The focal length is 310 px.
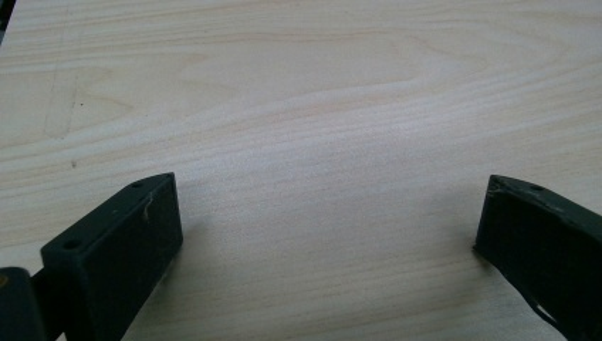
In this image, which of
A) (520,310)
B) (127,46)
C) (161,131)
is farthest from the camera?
(127,46)

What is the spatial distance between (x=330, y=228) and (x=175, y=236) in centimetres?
5.0

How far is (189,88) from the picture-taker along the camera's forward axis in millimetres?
132

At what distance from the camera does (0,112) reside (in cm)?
12.6

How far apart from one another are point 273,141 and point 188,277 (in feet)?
0.187

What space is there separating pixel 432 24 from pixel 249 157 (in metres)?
0.109

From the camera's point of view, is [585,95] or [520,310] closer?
[520,310]

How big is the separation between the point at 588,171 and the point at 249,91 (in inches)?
5.32

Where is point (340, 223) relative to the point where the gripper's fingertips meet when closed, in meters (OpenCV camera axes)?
(0.004, 0.011, -0.006)

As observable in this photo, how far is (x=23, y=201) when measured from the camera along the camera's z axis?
0.110 m

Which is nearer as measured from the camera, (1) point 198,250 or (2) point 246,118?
(1) point 198,250

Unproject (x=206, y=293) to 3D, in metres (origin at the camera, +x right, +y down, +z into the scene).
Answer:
(-0.030, 0.039, 0.098)

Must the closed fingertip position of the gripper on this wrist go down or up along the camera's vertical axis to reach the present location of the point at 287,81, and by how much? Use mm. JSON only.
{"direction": "up", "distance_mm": 46}

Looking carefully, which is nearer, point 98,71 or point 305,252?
point 305,252

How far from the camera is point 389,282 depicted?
99 millimetres

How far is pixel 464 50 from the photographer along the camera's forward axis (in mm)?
139

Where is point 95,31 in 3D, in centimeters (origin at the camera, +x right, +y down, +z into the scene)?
(-9.9, -6.7, 14.7)

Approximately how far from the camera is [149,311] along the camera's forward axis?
0.304 feet

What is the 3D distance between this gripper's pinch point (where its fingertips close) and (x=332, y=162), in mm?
11

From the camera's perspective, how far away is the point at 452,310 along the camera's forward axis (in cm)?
9.6

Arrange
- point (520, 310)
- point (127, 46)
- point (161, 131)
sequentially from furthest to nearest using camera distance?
point (127, 46) > point (161, 131) > point (520, 310)

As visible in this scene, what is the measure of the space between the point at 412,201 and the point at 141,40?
14.0 centimetres

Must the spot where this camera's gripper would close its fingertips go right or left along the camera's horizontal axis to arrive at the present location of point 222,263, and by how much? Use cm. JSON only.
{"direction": "left", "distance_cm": 3.6}

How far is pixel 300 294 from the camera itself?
0.098 m

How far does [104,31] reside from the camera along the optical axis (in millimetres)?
147

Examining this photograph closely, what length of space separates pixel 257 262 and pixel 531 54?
0.487 feet

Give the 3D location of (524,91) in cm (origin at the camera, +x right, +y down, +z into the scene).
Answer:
(9.5, -3.4, 12.9)
